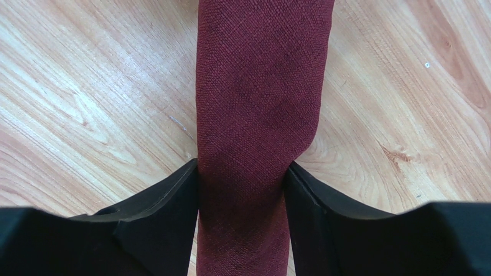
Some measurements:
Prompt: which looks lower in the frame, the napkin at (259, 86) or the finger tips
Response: The finger tips

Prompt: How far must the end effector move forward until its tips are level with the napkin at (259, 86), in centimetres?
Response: About 0.9 cm

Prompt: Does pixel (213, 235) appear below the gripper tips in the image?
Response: Yes

